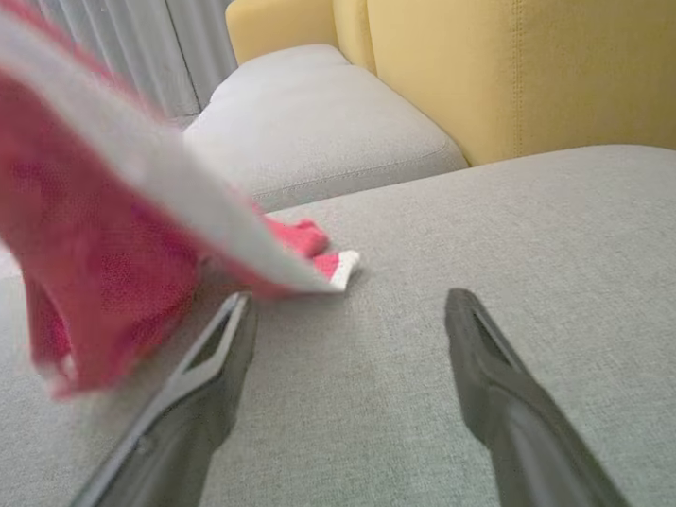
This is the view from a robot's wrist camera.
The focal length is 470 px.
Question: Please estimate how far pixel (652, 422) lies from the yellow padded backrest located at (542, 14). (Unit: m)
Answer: Around 0.514 m, point to point.

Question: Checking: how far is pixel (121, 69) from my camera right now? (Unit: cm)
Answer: It's about 356.9 cm away.

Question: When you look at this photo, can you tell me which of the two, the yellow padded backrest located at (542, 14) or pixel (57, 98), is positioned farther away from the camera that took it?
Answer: That would be the yellow padded backrest located at (542, 14).

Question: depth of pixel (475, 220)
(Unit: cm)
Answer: Its depth is about 36.7 cm.

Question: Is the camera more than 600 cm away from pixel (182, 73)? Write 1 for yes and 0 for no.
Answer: 0

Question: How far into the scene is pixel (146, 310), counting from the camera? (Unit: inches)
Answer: 10.4 in.

